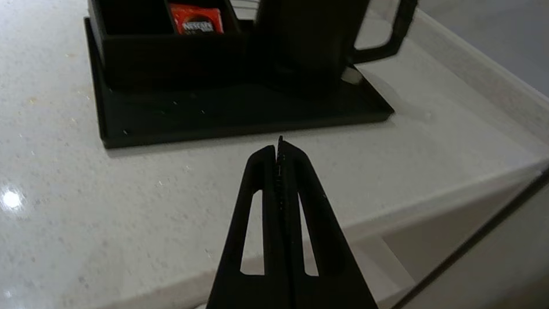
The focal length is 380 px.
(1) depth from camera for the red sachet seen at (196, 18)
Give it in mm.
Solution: From the viewpoint of this photo, the red sachet seen at (196, 18) is 455 millimeters away.
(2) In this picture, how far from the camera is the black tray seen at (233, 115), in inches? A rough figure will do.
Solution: Looking through the camera, the black tray seen at (233, 115) is about 17 inches away.
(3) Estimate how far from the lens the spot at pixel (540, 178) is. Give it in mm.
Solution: The distance between the lens and the spot at pixel (540, 178) is 545 millimeters.
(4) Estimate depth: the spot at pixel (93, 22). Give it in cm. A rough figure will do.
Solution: From the viewpoint of this photo, the spot at pixel (93, 22) is 40 centimeters away.
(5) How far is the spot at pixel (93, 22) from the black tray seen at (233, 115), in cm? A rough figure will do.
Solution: distance from the spot at pixel (93, 22) to the black tray seen at (233, 115) is roughly 18 centimeters
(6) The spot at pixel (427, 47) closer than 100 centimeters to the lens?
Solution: Yep.
